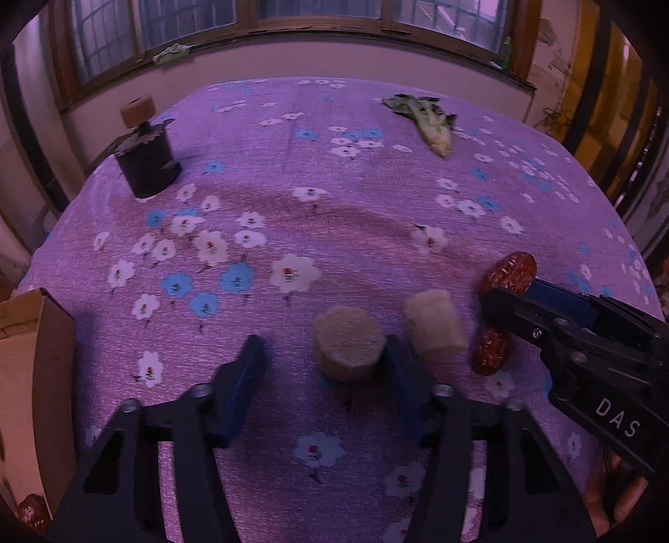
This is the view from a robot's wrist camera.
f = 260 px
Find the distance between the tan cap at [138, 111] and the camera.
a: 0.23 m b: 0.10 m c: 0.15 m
c
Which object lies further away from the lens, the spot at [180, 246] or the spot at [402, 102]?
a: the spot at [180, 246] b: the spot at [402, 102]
b
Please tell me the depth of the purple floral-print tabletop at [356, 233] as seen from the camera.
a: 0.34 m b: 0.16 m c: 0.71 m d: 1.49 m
b
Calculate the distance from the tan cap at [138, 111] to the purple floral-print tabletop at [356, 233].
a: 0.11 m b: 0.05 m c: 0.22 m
c
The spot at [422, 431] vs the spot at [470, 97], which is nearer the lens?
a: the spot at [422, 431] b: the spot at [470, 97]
a
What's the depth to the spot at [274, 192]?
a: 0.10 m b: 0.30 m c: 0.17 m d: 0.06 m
c
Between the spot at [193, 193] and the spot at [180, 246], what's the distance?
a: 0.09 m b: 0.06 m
b
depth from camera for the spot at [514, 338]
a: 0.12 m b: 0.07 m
a
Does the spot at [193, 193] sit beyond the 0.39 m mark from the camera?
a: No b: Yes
a
